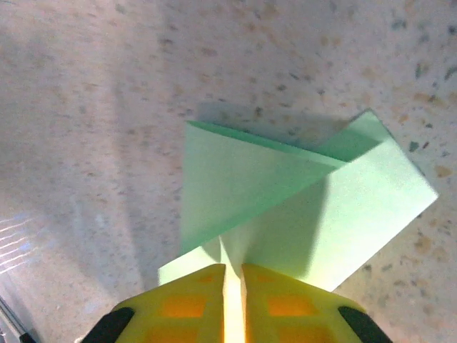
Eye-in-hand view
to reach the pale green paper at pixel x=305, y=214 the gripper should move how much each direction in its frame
2 cm right, then 3 cm up, then 1 cm back
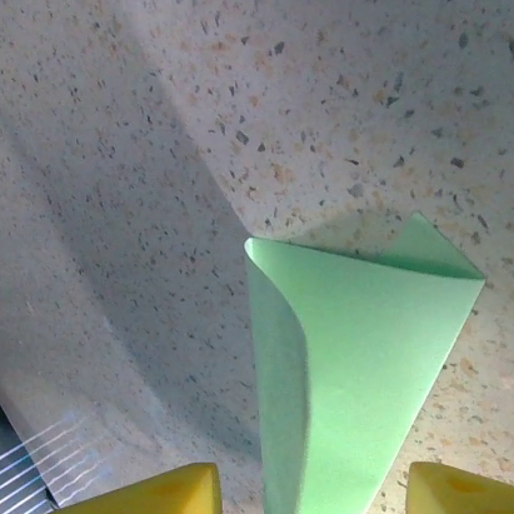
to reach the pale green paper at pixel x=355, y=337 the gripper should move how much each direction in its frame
1 cm right, then 1 cm up, then 5 cm forward
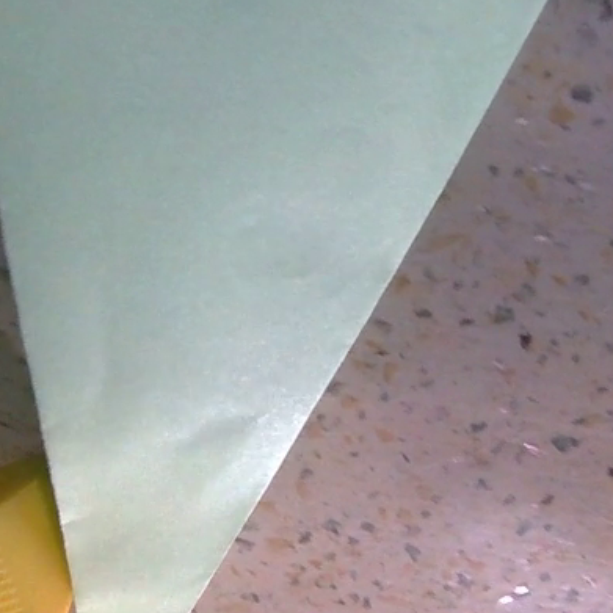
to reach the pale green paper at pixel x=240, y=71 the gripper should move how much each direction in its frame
2 cm left, then 6 cm up, then 1 cm forward
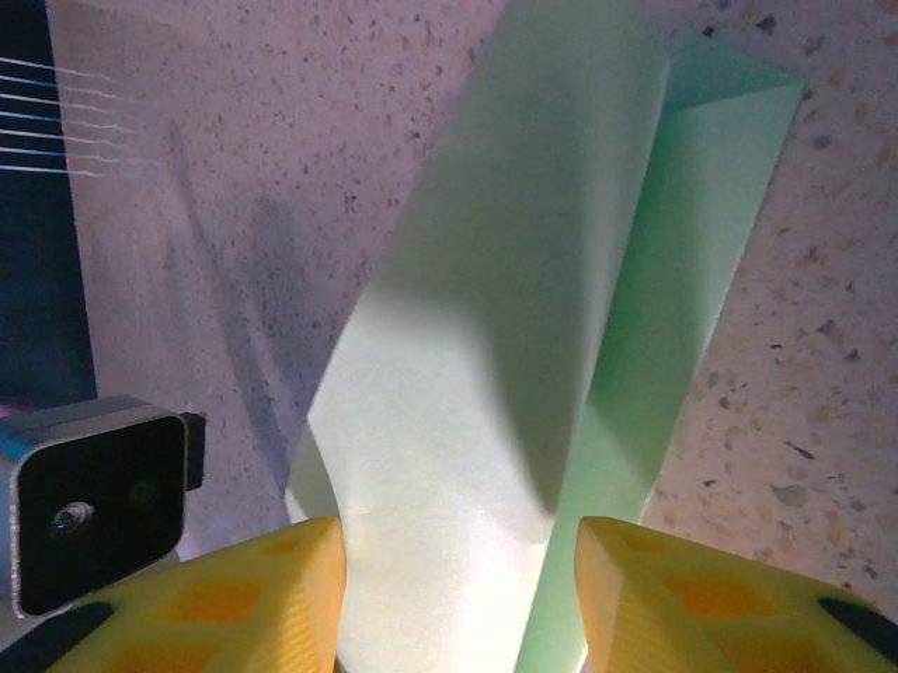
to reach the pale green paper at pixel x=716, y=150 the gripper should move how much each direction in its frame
4 cm right, then 6 cm up, then 2 cm forward
